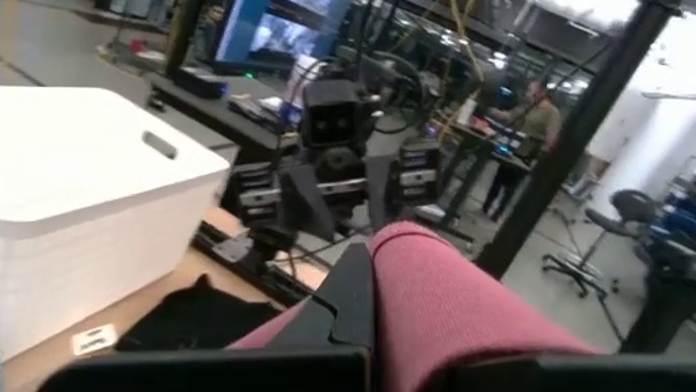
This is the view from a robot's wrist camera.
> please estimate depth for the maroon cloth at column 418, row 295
approx. 78mm
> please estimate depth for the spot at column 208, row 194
approx. 694mm
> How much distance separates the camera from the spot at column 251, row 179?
approx. 375mm
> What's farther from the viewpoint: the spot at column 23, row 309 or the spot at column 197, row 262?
the spot at column 197, row 262
